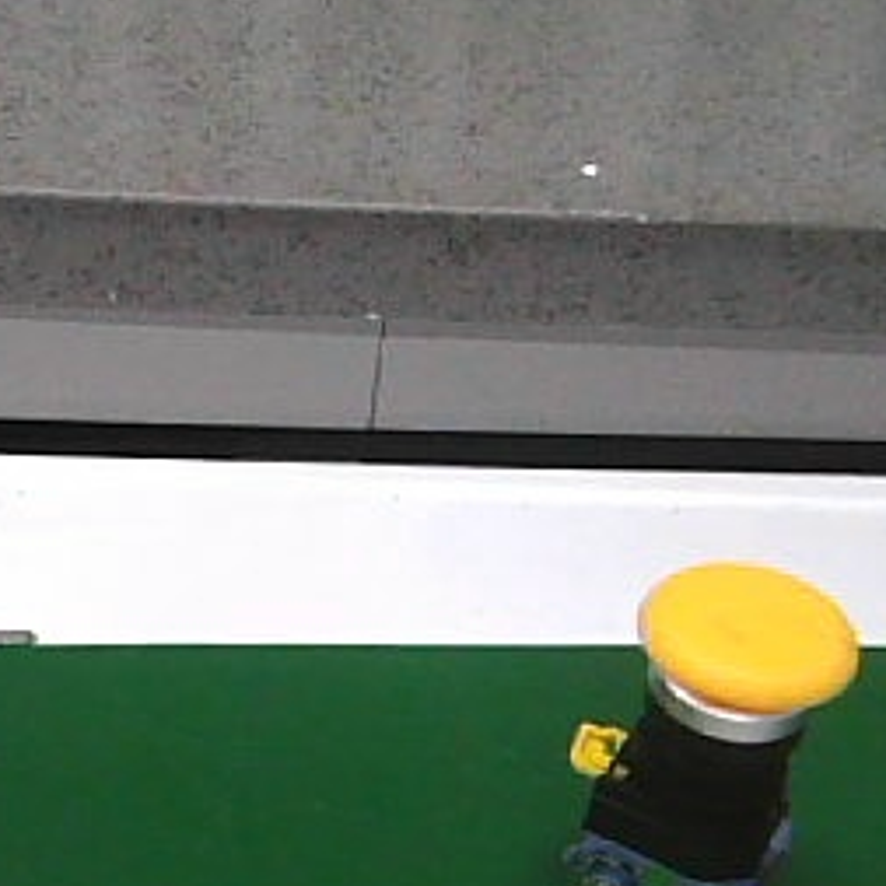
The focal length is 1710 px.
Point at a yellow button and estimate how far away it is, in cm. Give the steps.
Location: (747, 639)
Opposite edges: (642, 639), (856, 639)
Size in the image = 856 − 642 = 214 px
Real size ≈ 3.7 cm
Distance = focal length × real size ÷ size in the image = 1710 × 3.7 ÷ 214 = 29.6 cm
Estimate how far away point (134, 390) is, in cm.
58.6
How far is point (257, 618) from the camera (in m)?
0.53
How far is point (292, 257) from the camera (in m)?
0.55
